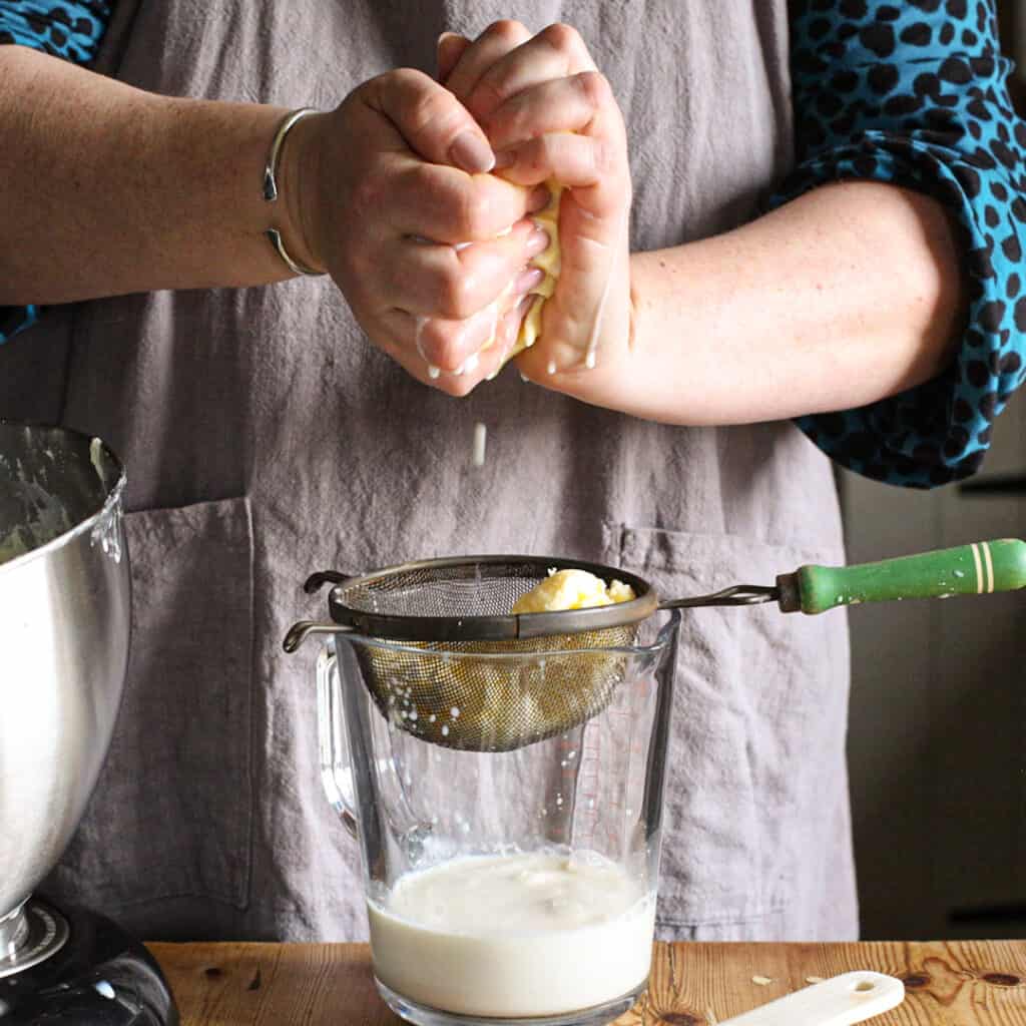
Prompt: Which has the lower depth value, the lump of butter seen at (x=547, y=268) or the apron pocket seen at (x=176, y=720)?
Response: the lump of butter

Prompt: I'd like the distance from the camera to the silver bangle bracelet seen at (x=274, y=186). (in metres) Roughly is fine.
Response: 0.81 m

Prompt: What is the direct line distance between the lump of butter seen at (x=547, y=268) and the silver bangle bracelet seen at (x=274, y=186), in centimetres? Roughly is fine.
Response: 11 cm

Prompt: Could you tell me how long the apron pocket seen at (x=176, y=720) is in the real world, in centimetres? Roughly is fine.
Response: 17 cm

